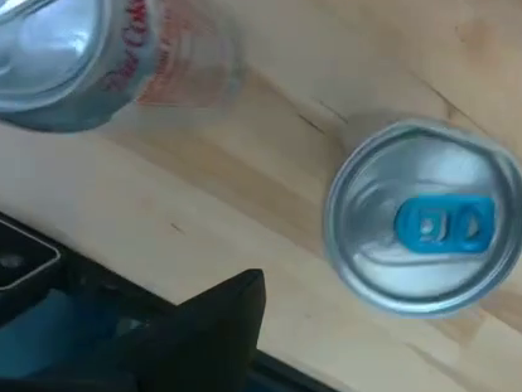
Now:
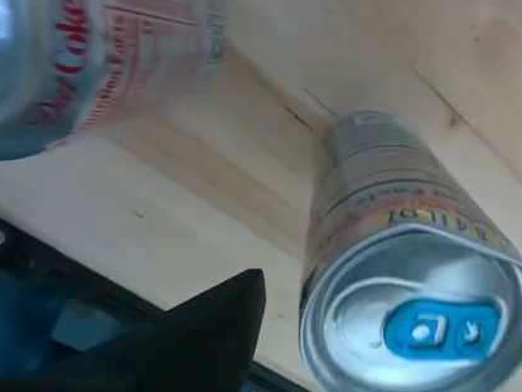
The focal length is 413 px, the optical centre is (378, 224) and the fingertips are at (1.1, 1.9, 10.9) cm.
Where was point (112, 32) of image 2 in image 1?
[164, 19]
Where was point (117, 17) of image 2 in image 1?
[167, 8]
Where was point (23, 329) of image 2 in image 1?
[76, 346]
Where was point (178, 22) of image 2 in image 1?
[206, 29]
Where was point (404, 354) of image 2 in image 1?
[416, 249]
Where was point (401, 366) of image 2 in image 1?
[415, 265]
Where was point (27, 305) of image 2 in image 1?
[81, 324]
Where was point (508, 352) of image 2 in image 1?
[509, 244]
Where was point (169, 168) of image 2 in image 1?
[202, 181]
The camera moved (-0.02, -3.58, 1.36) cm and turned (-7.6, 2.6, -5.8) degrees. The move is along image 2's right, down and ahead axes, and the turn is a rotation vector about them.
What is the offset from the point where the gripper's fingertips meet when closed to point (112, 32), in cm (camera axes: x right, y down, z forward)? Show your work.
In image 1: (164, 19)
Lens distortion: small
With the camera's turn undone = (164, 19) rotated by (7.6, -2.6, 5.8) degrees = (147, -86)
Parallax in y = -86 - 32 = -118 px
Pixels from centre = -86 - 224 = -310 px
Depth = (focal length × move down - pixels from centre × move ahead) / parallax = (413 × (-3.58) - (-310) × 1.36) / (-118) = (-1478.54 - (-421.6)) / (-118) = -1056.94 / (-118) = 9.0 cm
Right of the camera = (x - centre x) × depth / focal length = (112 - 378) × 9.0 / 413 = -5.8 cm
Down from the camera = (y - centre y) × depth / focal length = (32 - 224) × 9.0 / 413 = -4.2 cm
Offset = (right, down, depth) - fingertips = (-5.8, -4.2, 9.0) - (1.1, 1.9, 10.9) = (-6.9, -6.1, -1.9) cm
Is that point where the fingertips would close? no
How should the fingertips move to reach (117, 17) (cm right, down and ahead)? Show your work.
In image 1: (167, 8)
Lens distortion: small
With the camera's turn undone = (167, 8) rotated by (7.6, -2.6, 5.8) degrees = (151, -99)
Parallax in y = -99 - 17 = -116 px
Pixels from centre = -99 - 224 = -323 px
Depth = (focal length × move down - pixels from centre × move ahead) / parallax = (413 × (-3.58) - (-323) × 1.36) / (-116) = (-1478.54 - (-439.28)) / (-116) = -1039.26 / (-116) = 9.0 cm
Right of the camera = (x - centre x) × depth / focal length = (117 - 378) × 9.0 / 413 = -5.7 cm
Down from the camera = (y - centre y) × depth / focal length = (17 - 224) × 9.0 / 413 = -4.5 cm
Offset = (right, down, depth) - fingertips = (-5.7, -4.5, 9.0) - (1.1, 1.9, 10.9) = (-6.8, -6.4, -1.9) cm
Is that point where the fingertips would close? no
